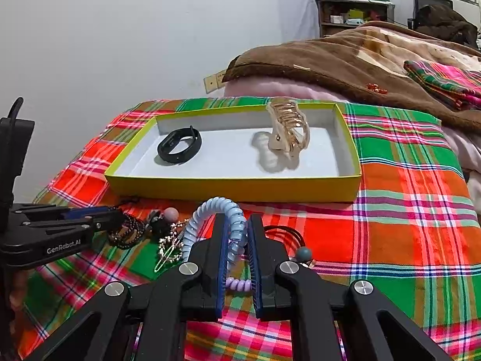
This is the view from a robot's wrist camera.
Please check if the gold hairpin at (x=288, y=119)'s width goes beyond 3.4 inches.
no

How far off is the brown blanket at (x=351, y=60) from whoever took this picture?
Somewhere near 22.2 inches.

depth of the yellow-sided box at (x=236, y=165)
11.1 inches from the camera.

